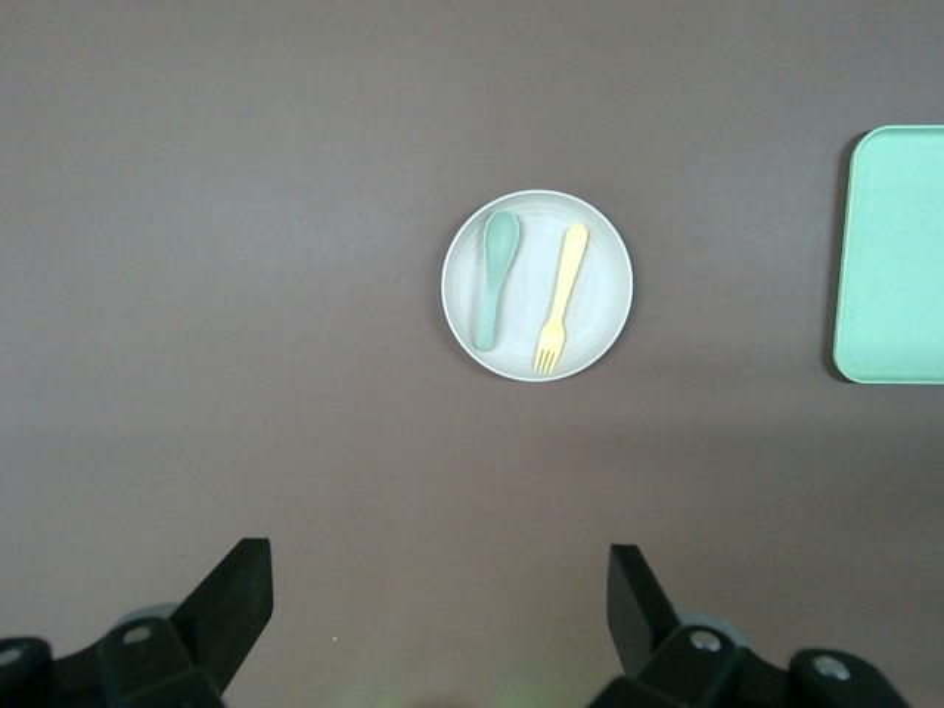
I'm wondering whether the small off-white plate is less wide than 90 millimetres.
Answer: No
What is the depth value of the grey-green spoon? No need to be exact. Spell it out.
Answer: Six hundred fourteen millimetres
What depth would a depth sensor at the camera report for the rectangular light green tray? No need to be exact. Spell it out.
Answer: Five hundred ninety-seven millimetres
